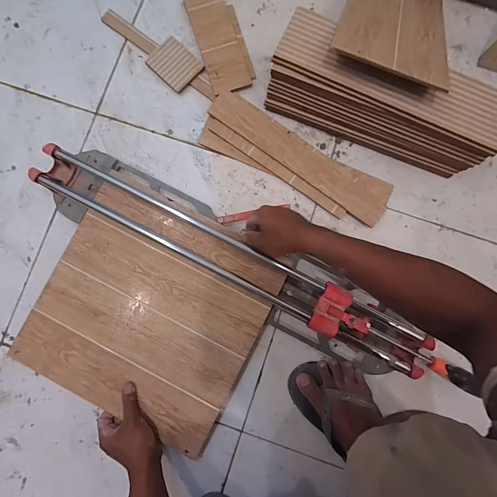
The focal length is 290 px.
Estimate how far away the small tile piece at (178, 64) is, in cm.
59.8
